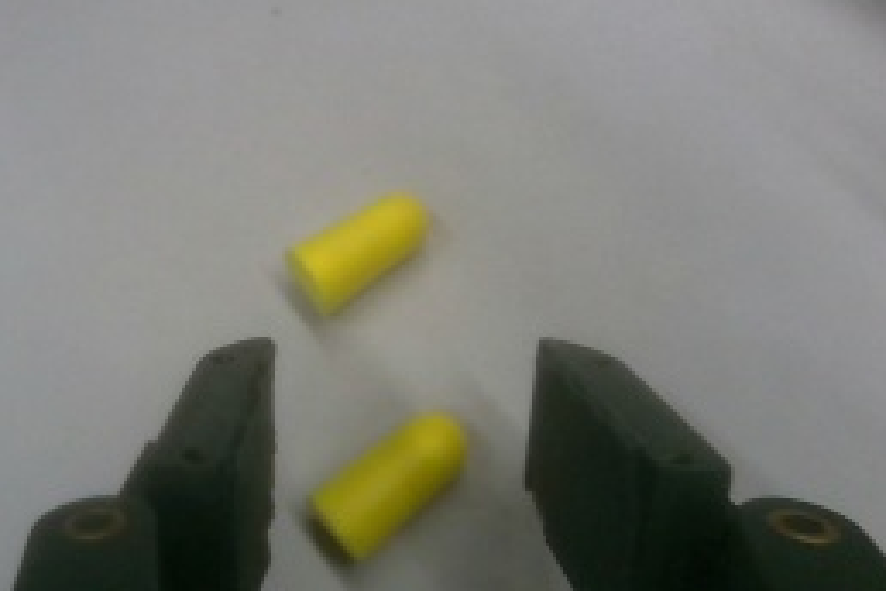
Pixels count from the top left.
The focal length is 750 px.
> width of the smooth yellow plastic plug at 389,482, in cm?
1.1cm.
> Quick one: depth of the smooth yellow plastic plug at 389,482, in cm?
10.6cm.
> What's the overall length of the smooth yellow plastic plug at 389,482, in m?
0.025m.
